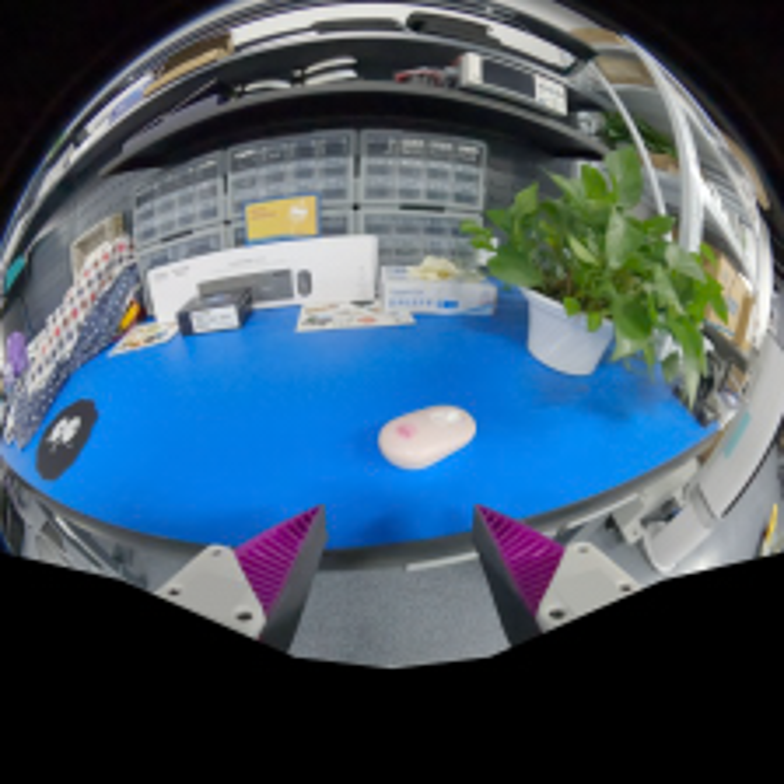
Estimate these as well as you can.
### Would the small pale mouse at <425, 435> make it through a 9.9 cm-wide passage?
Yes.

